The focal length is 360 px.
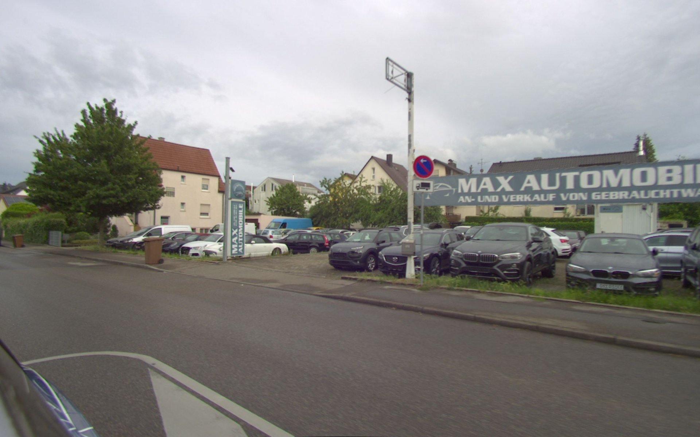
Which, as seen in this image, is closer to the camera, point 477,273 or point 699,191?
point 699,191

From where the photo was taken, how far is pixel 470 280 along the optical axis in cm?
921

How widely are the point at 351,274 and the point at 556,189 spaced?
671 cm

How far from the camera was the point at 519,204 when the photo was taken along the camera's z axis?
8686 millimetres

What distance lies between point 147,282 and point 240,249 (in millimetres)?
6156

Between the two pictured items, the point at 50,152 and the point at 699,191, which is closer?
the point at 699,191

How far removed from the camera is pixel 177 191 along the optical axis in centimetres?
3792

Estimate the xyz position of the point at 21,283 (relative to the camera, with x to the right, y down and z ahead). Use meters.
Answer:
(-9.02, 1.81, 10.16)

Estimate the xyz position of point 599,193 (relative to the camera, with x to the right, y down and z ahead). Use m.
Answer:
(5.43, -0.48, 7.75)

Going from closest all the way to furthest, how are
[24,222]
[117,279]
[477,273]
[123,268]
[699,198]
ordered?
[699,198], [477,273], [117,279], [123,268], [24,222]

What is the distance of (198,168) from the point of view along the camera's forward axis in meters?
42.2

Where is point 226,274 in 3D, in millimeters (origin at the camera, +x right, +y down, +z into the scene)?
(-4085, 1921, 12555)

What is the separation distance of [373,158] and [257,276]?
3232cm

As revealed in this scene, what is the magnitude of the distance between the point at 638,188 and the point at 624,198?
0.31 m

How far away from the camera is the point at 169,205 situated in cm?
3720

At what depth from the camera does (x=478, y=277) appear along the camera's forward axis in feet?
30.2

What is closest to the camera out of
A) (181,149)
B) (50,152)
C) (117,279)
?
(117,279)

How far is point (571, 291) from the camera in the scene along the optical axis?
7874mm

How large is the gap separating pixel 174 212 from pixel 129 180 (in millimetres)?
17000

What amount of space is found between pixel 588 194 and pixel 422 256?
4.49m

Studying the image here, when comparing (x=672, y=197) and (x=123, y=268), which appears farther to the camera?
(x=123, y=268)

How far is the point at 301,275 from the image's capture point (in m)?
12.2

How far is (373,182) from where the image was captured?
140ft
